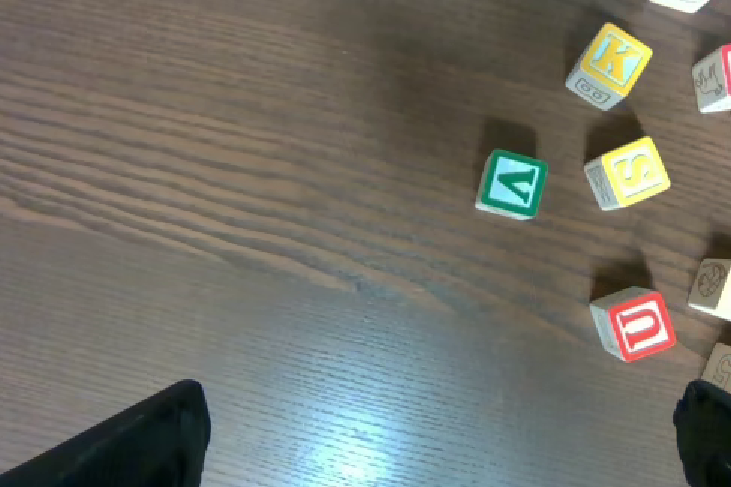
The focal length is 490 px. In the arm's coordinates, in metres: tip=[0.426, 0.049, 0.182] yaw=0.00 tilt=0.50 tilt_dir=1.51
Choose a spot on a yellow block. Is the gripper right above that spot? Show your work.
Yellow block: pixel (616, 59)
Spot straight below the gripper: (424, 311)
Error right in the image ≈ 0.101 m
Error up in the image ≈ 0.138 m
Image right, in the arm's axes = (cos(yaw), sin(yaw)) = (cos(0.00), sin(0.00)) = (1.000, 0.000)
Image up, in the arm's axes = (-sin(yaw), cos(yaw)) = (0.000, 1.000)
Move = error right × image right + error up × image up = 0.101 × (1.000, 0.000) + 0.138 × (0.000, 1.000) = (0.101, 0.138) m
Goal = tip + move = (0.426, 0.049) + (0.101, 0.138) = (0.527, 0.187) m
Length of the move = √(0.101² + 0.138²) = 0.171 m
Lined up (within 0.02 m)? 0.171 ≥ 0.02, so no
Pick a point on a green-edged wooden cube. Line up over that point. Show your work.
Green-edged wooden cube: pixel (516, 174)
Spot straight below the gripper: (424, 311)
Error right in the image ≈ 0.047 m
Error up in the image ≈ 0.075 m
Image right, in the arm's axes = (cos(yaw), sin(yaw)) = (cos(0.00), sin(0.00)) = (1.000, 0.000)
Image up, in the arm's axes = (-sin(yaw), cos(yaw)) = (0.000, 1.000)
Move = error right × image right + error up × image up = 0.047 × (1.000, 0.000) + 0.075 × (0.000, 1.000) = (0.047, 0.075) m
Goal = tip + move = (0.426, 0.049) + (0.047, 0.075) = (0.473, 0.124) m
Length of the move = √(0.047² + 0.075²) = 0.089 m
Lined up before moving (within 0.02 m)? 0.089 ≥ 0.02, so no
